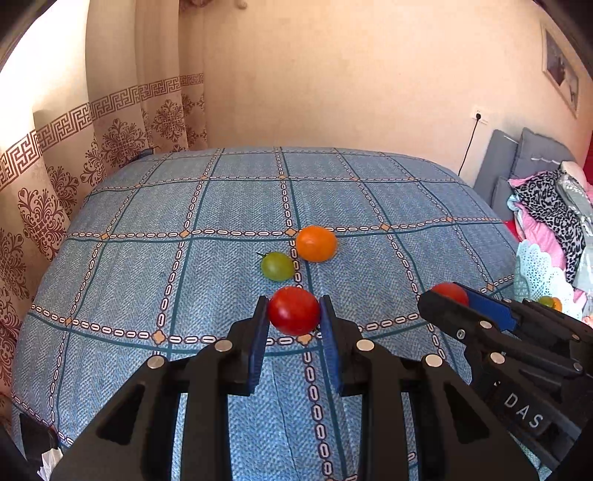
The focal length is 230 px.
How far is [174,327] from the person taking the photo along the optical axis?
0.169 m

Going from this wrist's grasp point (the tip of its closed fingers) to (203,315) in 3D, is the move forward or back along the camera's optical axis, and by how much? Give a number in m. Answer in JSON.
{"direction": "forward", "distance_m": 0.050}

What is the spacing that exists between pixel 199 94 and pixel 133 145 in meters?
0.534

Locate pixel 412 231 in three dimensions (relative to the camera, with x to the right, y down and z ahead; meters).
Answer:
(0.164, -0.017, 0.286)

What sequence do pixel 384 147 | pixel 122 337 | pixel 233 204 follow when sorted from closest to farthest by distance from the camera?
pixel 122 337 < pixel 233 204 < pixel 384 147

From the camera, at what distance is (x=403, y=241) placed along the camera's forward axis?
0.272 m

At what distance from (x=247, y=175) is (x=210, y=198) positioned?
0.284ft

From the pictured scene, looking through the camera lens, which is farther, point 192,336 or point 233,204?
point 233,204

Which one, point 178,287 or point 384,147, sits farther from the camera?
point 384,147

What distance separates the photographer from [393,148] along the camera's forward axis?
1070 mm

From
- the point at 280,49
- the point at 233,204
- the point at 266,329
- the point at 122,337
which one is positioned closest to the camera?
the point at 266,329

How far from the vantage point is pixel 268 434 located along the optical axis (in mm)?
119

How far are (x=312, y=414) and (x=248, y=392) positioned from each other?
102mm

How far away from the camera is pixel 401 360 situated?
0.070m

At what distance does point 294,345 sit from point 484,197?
164.3 centimetres

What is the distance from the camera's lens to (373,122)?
38.38 inches

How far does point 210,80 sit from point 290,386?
1131mm

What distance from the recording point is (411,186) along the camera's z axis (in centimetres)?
37.3

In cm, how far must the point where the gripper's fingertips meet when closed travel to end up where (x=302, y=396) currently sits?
8.0

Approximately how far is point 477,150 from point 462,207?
4.100ft

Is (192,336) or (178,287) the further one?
(178,287)

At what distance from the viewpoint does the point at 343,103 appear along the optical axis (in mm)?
908

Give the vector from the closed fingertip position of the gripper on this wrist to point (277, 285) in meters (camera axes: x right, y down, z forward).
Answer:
(-0.016, 0.005, 0.086)

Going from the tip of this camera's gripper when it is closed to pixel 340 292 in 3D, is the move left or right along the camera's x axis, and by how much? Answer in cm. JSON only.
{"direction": "right", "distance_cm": 4.5}

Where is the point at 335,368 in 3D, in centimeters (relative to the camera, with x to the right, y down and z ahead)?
(1.5, 4.5, 7.3)

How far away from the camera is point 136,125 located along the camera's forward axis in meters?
0.408

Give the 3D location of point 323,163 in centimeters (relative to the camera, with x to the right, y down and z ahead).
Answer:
(5.6, -15.5, 41.8)
